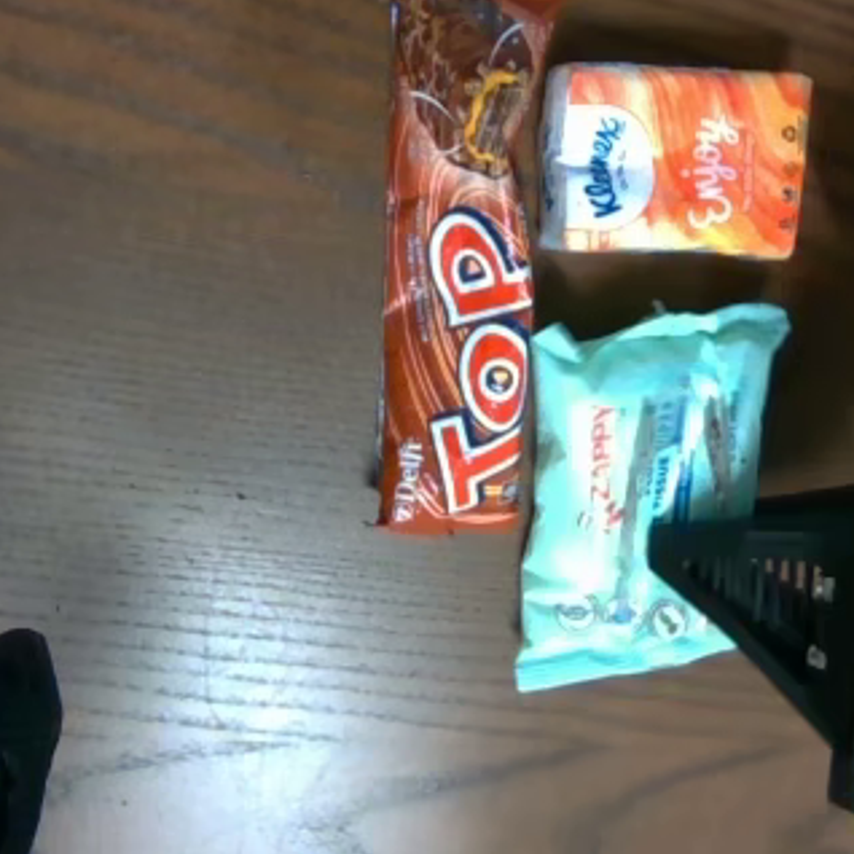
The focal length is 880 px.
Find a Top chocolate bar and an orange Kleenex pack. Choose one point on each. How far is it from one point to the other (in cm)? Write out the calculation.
Top chocolate bar: at (460, 267), depth ~ 24.8 cm
Orange Kleenex pack: at (680, 157), depth ~ 24.4 cm
Difference in the image plane ~ 6.9 cm
Depth difference = 24.8 - 24.4 = 0.4 cm
Distance = sqrt(difference in the image plane**2 + depth difference**2) = sqrt(6.9**2 + 0.4**2) = 6.9 cm
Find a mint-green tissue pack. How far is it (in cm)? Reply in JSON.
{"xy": [643, 492], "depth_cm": 26.1}
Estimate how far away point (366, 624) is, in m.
0.29
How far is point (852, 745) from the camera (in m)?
0.21
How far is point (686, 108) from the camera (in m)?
0.24
